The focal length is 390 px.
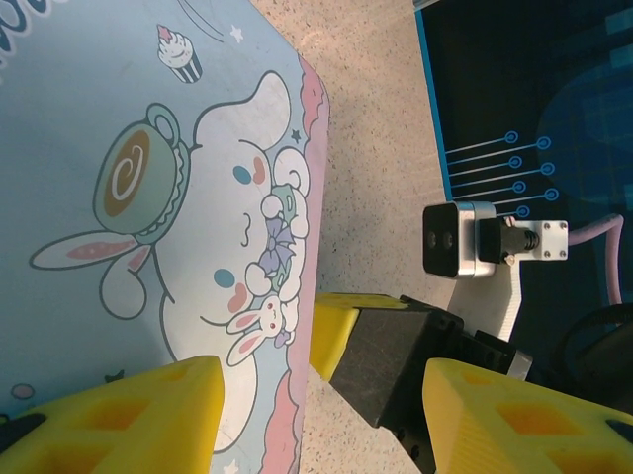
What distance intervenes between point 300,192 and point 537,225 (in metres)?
0.12

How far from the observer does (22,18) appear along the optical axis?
0.08m

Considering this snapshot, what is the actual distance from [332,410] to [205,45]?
247 mm

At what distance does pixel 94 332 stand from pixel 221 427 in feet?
0.15

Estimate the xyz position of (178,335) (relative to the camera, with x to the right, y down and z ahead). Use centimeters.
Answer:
(-3.7, 2.6, 10.2)

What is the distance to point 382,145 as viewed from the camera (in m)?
0.40

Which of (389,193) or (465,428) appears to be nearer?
(465,428)

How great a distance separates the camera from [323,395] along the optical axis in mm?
270

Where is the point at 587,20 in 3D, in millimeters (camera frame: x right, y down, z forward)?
(349, -280, 492)

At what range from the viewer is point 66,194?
8.3 centimetres

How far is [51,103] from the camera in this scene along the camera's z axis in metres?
0.08

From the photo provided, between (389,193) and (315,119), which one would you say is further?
(389,193)

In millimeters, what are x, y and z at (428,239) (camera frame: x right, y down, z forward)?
(66, 2, 225)

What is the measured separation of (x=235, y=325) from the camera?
0.12 meters

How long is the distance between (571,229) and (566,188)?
58mm

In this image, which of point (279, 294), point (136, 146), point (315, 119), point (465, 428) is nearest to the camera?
point (465, 428)

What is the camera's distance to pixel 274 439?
4.90 inches

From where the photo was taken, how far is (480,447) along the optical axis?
2.45 inches

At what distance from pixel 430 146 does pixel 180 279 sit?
48.7cm

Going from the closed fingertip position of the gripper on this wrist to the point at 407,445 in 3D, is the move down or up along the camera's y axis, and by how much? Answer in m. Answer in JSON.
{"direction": "down", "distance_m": 0.061}

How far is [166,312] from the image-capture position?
10.0 cm

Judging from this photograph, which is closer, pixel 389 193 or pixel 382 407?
pixel 382 407

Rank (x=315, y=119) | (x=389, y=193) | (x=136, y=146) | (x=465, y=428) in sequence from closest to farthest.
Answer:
(x=465, y=428), (x=136, y=146), (x=315, y=119), (x=389, y=193)

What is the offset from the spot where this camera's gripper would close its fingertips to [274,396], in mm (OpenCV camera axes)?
(-15, 19, 34)

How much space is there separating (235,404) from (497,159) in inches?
22.44

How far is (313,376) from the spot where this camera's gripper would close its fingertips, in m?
0.18

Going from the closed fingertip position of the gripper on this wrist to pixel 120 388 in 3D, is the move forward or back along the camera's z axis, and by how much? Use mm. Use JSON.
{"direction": "back", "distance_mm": 19}
